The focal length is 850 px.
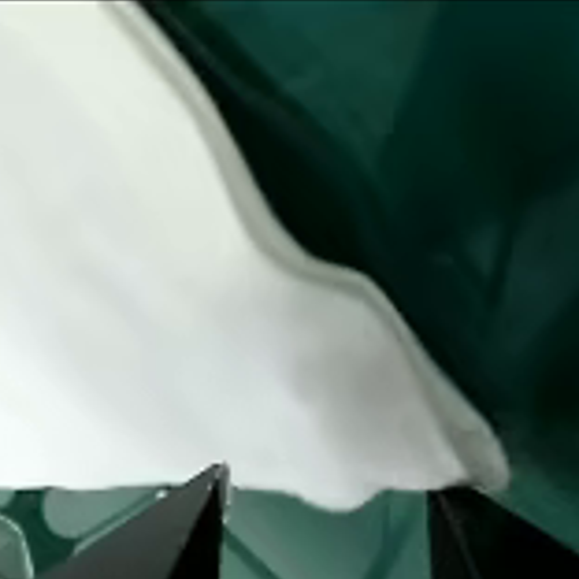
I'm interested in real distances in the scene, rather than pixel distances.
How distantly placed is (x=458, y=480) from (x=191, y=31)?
0.298 ft

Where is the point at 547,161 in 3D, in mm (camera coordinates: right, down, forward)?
(39, -19, 130)

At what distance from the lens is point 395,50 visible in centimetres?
13.0

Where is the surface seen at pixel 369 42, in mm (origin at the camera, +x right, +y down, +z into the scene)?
(12, -37, 131)

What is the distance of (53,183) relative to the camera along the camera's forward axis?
165 mm

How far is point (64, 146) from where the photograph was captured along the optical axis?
0.159 meters

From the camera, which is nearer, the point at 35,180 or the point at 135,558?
the point at 135,558

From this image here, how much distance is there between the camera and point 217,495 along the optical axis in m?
0.148

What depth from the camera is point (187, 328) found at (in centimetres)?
17.1

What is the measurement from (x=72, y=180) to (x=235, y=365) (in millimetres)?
48

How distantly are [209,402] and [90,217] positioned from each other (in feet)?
0.150

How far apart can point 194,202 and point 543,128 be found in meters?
0.061

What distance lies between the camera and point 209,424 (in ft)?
0.601

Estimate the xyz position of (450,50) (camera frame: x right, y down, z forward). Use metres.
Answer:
(0.023, -0.035, 0.128)

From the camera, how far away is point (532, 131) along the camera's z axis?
129mm

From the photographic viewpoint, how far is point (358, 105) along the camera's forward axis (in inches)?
5.37

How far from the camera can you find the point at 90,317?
180 millimetres

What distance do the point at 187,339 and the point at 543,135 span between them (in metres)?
0.080
